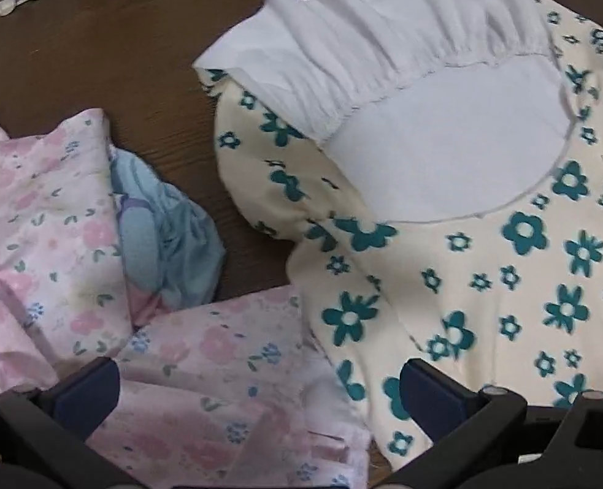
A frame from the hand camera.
the spot at (155, 413) camera distance: 16.8 centimetres
distance from camera to the spot at (202, 98): 31.9 centimetres
farther object (the spot at (578, 358) | the spot at (482, 125)): the spot at (482, 125)
extra depth of the spot at (151, 143) over the spot at (600, 464): 24.4 centimetres
straight-line distance the spot at (578, 358) to the spot at (155, 413): 23.9 centimetres
